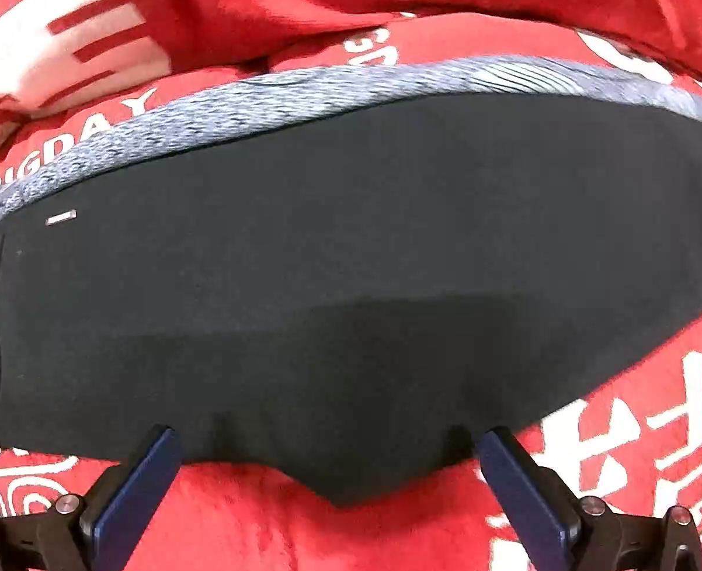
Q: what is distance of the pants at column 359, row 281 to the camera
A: Estimated at 148 mm.
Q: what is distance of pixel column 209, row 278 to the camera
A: Estimated at 152 mm.
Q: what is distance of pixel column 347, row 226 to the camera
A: Estimated at 156 mm.
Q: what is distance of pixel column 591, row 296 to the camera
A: Estimated at 140 mm.
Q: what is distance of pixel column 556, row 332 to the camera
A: Estimated at 136 mm.
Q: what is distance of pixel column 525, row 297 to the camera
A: Estimated at 141 mm.
